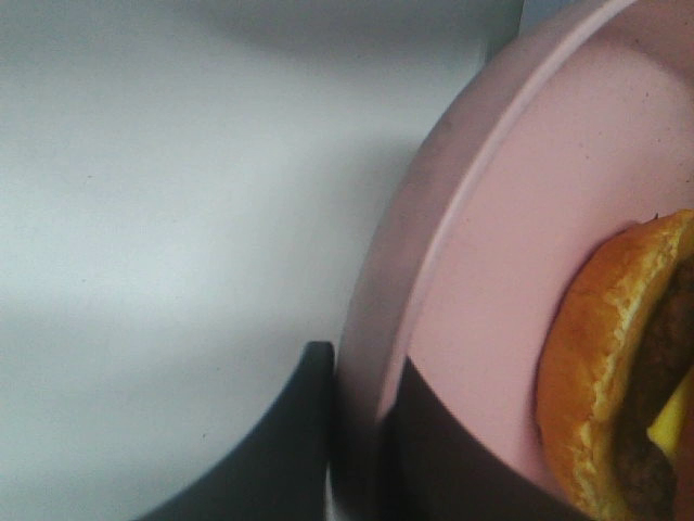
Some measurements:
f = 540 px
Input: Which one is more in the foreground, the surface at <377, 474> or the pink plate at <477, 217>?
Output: The closer one is the surface at <377, 474>.
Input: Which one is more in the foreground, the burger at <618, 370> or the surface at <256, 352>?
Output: The closer one is the burger at <618, 370>.
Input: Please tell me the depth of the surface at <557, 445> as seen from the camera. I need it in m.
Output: The surface at <557, 445> sits about 0.15 m away.
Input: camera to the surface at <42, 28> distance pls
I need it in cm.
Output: 17 cm or so.
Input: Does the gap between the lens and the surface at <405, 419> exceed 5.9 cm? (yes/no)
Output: Yes.
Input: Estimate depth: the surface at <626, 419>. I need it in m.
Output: 0.14 m or so.
